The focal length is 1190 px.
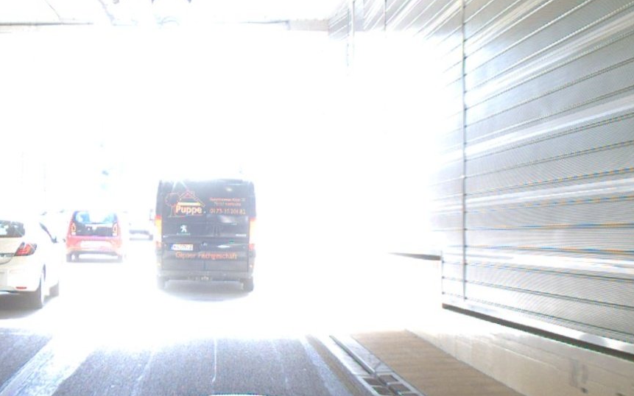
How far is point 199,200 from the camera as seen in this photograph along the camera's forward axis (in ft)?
73.5

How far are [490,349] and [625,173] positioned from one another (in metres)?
3.86

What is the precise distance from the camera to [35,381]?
10.7 metres

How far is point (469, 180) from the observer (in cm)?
1238

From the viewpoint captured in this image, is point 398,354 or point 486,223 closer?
point 486,223

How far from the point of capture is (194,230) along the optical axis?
22402 mm

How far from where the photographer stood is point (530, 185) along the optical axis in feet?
33.4

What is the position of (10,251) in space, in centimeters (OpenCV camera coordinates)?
(-458, 76, 1749)

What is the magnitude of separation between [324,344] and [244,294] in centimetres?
835

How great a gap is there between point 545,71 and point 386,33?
8.14 m

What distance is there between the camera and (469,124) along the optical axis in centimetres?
1241

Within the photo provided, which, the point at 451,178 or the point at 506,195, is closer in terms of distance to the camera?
the point at 506,195

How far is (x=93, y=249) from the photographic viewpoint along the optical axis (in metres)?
31.3

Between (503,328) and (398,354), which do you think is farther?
(398,354)

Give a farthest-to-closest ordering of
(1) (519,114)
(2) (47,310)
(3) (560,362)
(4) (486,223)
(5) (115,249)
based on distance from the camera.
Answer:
(5) (115,249) > (2) (47,310) > (4) (486,223) > (1) (519,114) > (3) (560,362)

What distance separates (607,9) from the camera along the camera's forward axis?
27.3 feet

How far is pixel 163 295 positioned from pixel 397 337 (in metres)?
7.89

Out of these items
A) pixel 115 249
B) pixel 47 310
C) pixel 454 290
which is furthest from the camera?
pixel 115 249

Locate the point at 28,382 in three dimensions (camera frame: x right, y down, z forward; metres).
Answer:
(-2.60, 1.59, 10.54)

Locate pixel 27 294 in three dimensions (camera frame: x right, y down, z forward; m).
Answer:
(-4.39, 1.39, 17.77)

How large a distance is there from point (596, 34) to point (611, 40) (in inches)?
11.2

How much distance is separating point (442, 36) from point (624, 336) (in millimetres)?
6254

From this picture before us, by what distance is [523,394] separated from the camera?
10.4 metres
